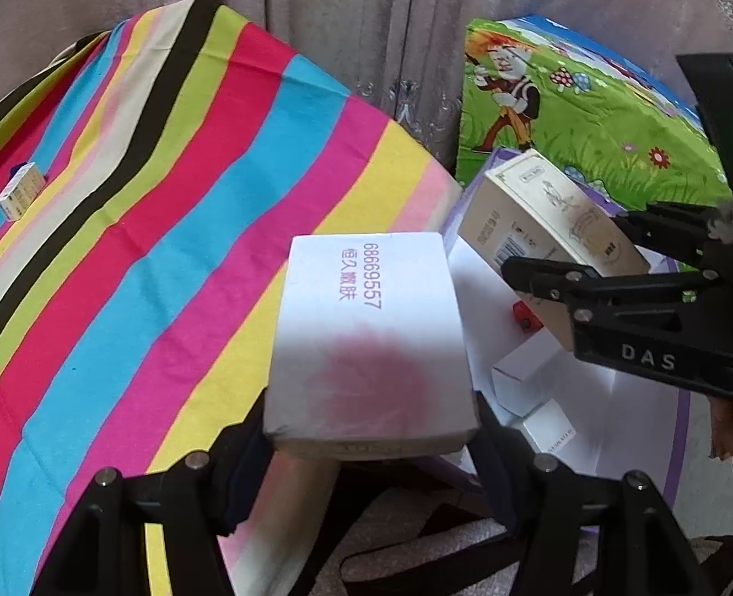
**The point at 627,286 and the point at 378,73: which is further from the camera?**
point at 378,73

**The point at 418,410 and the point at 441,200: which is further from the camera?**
point at 441,200

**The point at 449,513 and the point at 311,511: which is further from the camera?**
point at 449,513

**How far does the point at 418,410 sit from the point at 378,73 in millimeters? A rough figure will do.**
829

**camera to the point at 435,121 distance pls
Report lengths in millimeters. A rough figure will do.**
827

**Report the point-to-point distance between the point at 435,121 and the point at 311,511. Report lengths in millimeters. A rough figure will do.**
929

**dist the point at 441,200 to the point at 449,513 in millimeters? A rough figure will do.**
253

